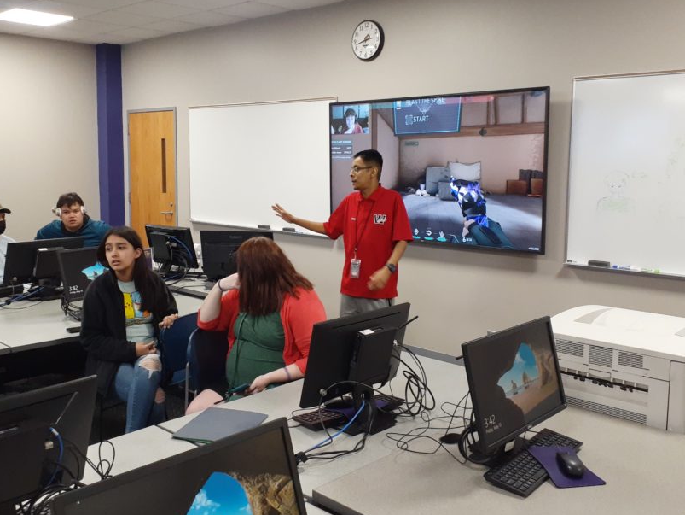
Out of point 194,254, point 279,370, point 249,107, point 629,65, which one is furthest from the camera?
point 249,107

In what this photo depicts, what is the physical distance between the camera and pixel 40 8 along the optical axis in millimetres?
5540

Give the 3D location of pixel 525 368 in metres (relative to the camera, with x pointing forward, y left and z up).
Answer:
(2.08, -0.57, -0.34)

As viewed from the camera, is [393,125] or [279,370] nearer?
[279,370]

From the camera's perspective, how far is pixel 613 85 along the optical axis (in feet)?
13.0

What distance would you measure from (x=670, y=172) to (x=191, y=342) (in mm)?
2839

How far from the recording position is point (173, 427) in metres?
2.23

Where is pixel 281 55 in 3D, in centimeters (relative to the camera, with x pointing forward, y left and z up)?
(580, 55, 181)

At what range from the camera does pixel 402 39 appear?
496 centimetres

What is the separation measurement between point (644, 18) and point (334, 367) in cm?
297

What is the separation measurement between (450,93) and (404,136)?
0.47 m

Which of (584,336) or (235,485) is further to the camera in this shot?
(584,336)

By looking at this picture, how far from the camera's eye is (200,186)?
6.78 metres

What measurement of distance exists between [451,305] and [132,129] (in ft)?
15.0

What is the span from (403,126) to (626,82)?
5.25 ft

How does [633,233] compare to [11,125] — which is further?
[11,125]

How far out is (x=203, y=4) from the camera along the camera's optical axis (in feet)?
17.6

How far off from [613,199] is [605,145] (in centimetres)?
33

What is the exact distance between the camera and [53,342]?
332 centimetres

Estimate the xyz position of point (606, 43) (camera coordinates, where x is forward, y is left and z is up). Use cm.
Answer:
(399, -159, 129)

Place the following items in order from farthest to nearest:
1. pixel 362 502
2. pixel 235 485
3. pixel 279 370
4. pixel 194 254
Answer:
pixel 194 254 > pixel 279 370 > pixel 362 502 > pixel 235 485

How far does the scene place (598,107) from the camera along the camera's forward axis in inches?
159

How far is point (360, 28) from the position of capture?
17.0 feet
